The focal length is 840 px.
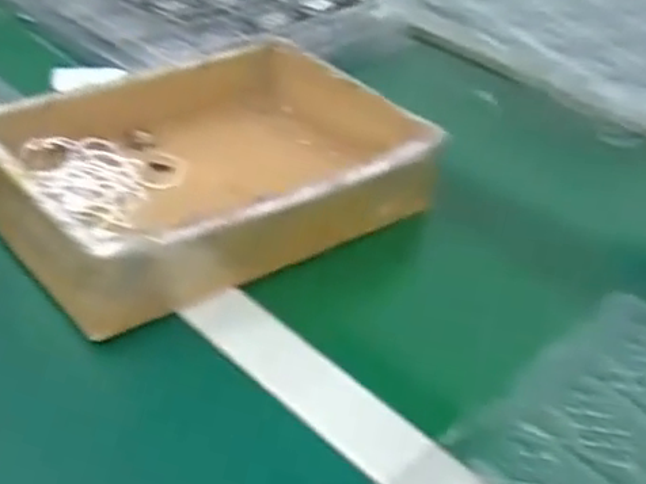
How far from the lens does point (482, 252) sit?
2.663 ft

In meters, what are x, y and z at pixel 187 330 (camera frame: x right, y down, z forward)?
(-0.076, 0.050, 0.467)

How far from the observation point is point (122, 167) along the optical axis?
55.2 cm

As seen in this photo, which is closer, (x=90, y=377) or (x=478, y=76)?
(x=90, y=377)

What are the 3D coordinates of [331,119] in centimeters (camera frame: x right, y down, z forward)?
(0.6, -10.0, 69.6)

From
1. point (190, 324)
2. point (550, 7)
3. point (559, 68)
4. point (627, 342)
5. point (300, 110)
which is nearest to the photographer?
point (190, 324)

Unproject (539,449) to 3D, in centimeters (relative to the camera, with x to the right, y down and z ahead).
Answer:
(10.6, 10.4, 44.1)

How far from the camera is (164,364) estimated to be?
1.520 feet

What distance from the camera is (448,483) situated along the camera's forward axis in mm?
411

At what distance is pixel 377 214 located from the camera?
57.4cm

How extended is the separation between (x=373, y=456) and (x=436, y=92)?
0.49 m

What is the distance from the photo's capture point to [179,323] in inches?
18.48

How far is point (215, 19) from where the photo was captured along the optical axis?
749 mm

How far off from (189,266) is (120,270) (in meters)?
0.04

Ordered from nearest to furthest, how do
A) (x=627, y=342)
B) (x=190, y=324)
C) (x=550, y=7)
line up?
(x=190, y=324) < (x=627, y=342) < (x=550, y=7)

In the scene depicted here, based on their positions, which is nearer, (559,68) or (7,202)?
(7,202)

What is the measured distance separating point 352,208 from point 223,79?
0.563 feet

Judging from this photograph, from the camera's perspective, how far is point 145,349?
1.534 ft

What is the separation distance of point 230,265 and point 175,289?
0.126ft

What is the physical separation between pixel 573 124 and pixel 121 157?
0.43 m

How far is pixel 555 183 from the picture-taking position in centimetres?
80.8

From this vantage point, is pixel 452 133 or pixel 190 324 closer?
pixel 190 324

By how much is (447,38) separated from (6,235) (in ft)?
1.62
